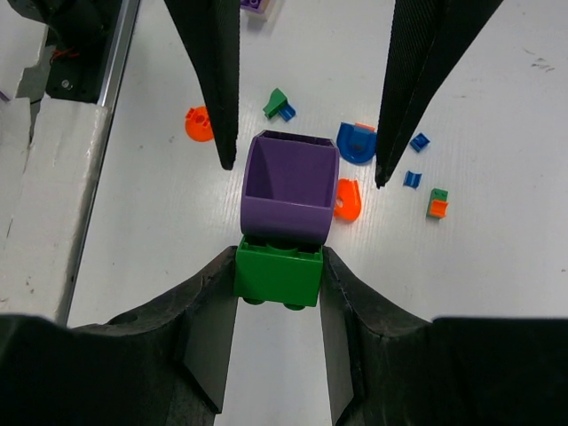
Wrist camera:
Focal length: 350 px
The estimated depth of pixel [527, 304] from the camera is 0.373 m.
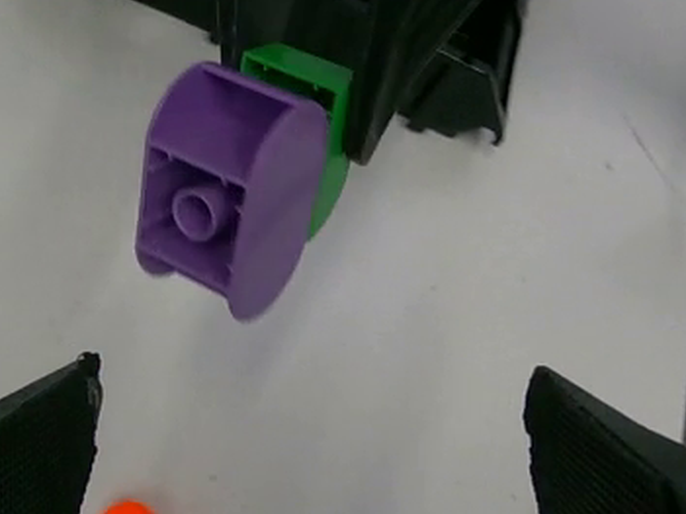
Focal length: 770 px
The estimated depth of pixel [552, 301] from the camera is 0.520 m.
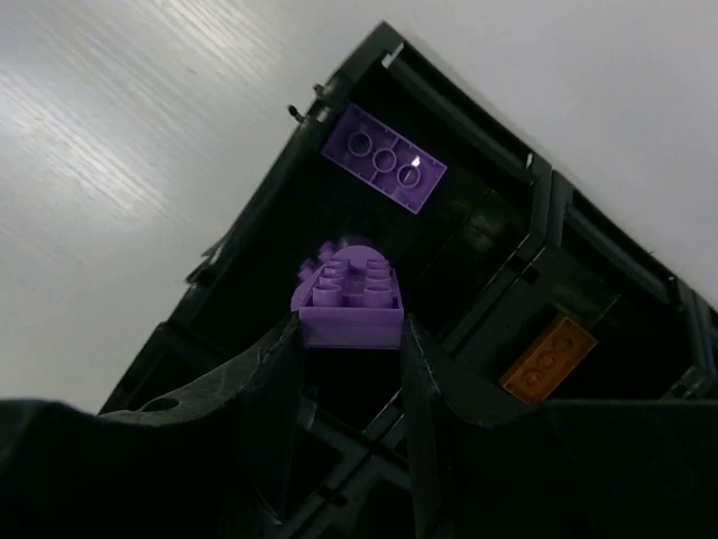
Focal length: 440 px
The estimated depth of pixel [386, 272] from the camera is 0.177 m.
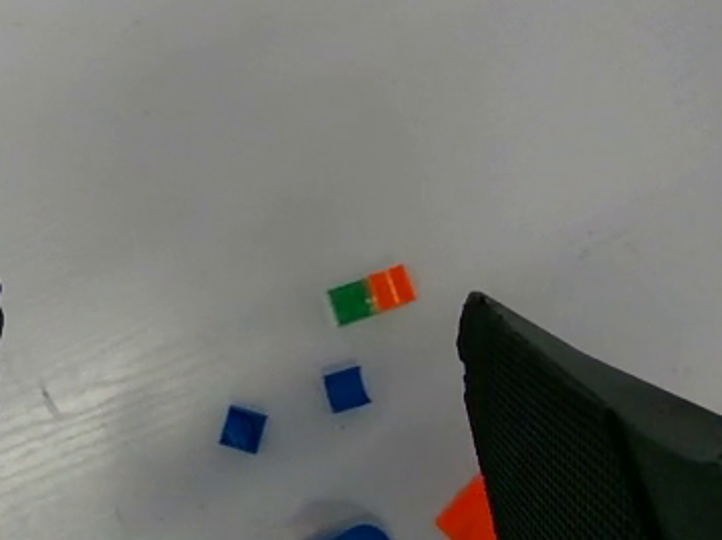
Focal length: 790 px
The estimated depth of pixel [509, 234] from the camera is 0.359 m.
